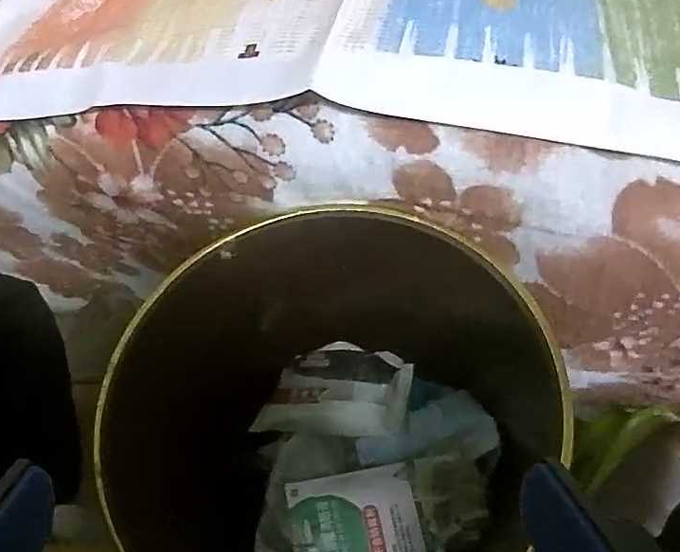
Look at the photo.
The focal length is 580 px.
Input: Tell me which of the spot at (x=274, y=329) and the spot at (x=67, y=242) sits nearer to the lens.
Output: Pretty sure it's the spot at (x=274, y=329).
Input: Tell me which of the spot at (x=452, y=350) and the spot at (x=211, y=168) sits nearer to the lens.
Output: Pretty sure it's the spot at (x=211, y=168).
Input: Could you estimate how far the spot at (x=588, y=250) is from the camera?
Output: 0.29 meters from the camera.
